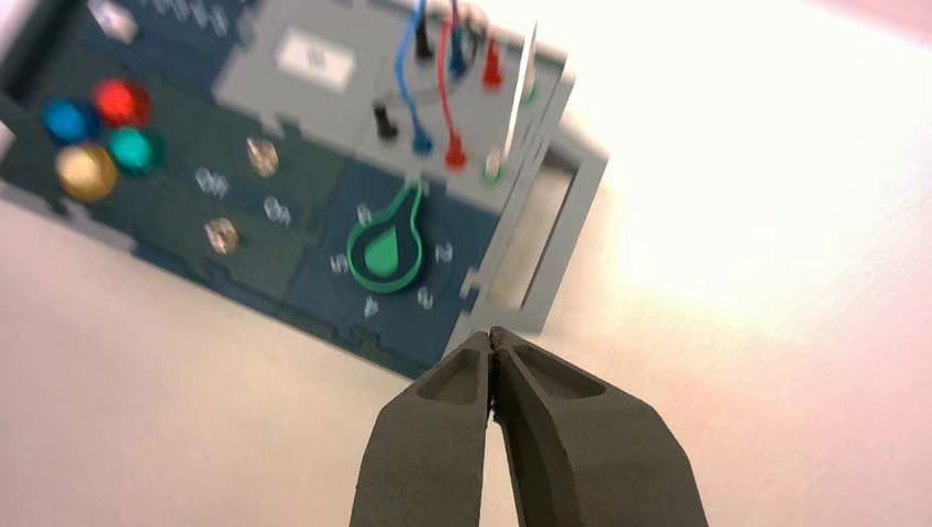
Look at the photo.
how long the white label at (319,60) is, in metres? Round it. 0.05 meters
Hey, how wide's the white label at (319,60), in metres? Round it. 0.03 meters
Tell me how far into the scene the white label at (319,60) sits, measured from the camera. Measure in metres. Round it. 0.30 meters
